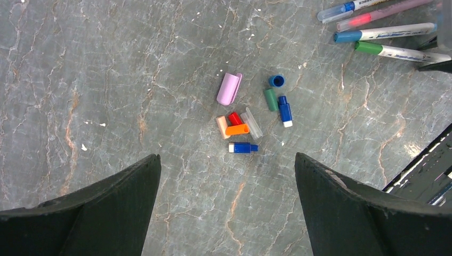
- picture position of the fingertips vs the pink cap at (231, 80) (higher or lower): lower
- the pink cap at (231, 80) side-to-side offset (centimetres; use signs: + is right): 0.5
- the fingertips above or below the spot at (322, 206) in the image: above
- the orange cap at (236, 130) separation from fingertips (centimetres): 15.7
